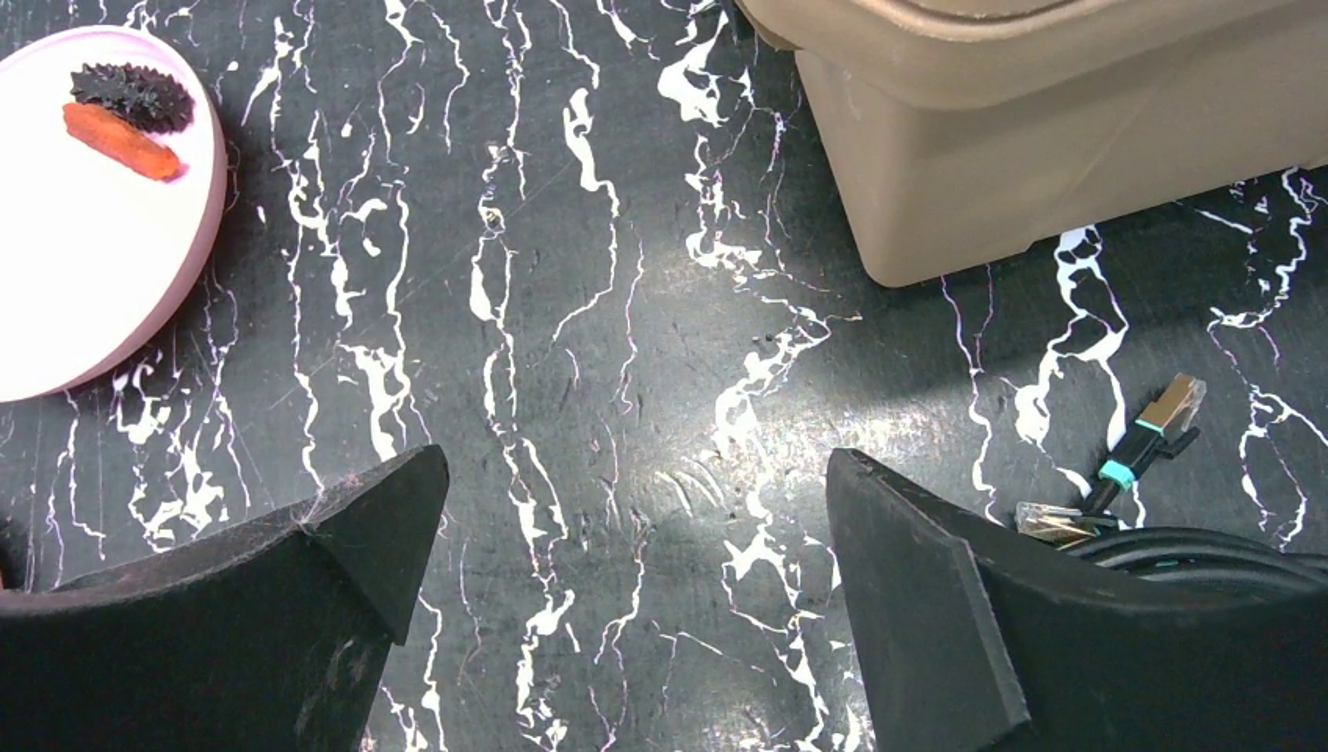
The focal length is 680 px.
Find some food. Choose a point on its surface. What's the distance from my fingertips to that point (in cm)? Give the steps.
Where the fingertips would meet: at (629, 463), depth ≈ 14.9 cm
Food: at (94, 126), depth ≈ 33.1 cm
Ahead = object depth - fingertip depth = 33.1 - 14.9 = 18.2 cm
Right of the fingertips ≈ -27.3 cm
Down from the fingertips ≈ -14.4 cm
Distance = √(ahead² + right² + down²) = √(18.2² + (-27.3)² + (-14.4)²) = 35.8 cm
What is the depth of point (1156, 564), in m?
0.198
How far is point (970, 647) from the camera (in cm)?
8.1
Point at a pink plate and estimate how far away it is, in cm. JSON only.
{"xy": [108, 234], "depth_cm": 34.9}
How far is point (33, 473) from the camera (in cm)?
33.3
